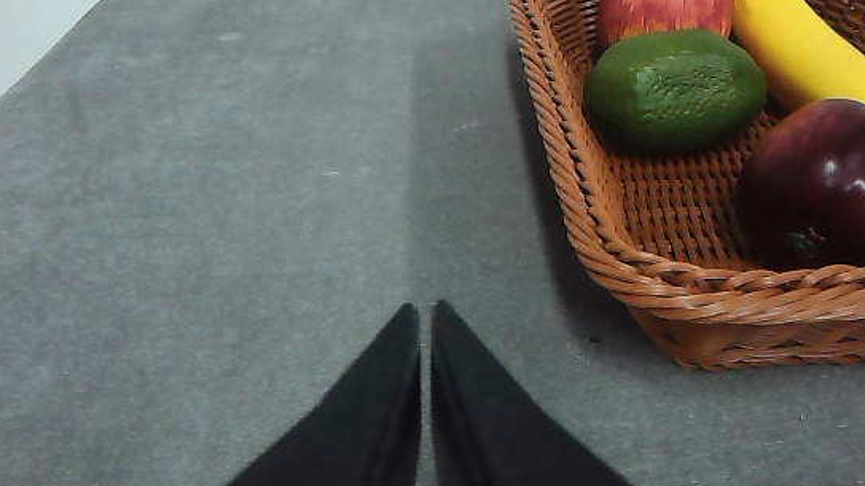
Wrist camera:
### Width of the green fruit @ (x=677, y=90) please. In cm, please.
5.5 cm

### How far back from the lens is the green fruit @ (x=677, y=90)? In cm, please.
31.6 cm

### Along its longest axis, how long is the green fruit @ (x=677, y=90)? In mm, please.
80 mm

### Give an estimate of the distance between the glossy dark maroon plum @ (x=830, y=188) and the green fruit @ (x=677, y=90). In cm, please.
8.7 cm

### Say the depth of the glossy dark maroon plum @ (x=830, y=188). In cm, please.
24.4 cm

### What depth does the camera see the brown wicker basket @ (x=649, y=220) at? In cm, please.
30.8 cm

